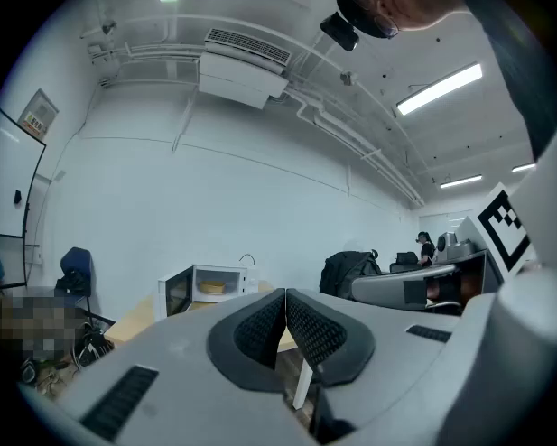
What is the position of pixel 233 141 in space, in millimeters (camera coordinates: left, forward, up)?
(535, 1431, 966)

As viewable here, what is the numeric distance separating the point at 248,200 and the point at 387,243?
3163 millimetres

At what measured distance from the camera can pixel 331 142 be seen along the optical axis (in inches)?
83.79

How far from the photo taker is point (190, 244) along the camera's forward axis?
3.838 feet

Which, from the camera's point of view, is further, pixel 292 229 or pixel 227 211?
pixel 292 229

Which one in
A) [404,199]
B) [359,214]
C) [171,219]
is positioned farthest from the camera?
[404,199]

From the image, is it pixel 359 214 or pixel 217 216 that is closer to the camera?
pixel 217 216

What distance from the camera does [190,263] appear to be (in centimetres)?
115.2

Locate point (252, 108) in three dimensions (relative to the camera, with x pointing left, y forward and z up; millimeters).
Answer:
(372, 1567, 1603)

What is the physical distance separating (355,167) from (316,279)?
2179 millimetres

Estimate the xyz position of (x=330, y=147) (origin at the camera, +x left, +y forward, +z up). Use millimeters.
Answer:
(-903, 2097, 1310)

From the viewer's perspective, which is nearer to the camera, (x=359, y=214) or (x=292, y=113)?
(x=292, y=113)

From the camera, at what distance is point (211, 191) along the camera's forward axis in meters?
1.296

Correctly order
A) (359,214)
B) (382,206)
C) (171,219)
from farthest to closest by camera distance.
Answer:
(382,206) > (359,214) > (171,219)

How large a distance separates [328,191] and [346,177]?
0.593 m

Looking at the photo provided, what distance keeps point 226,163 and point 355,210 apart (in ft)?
6.949

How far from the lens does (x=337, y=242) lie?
75.77 inches

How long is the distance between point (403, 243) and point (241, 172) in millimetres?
4566

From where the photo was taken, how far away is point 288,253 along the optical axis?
1.586 meters

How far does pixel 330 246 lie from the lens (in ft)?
6.118

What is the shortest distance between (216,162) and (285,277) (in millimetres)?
1524

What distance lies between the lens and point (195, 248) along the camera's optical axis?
1.188 meters

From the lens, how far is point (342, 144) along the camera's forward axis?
2.253 meters
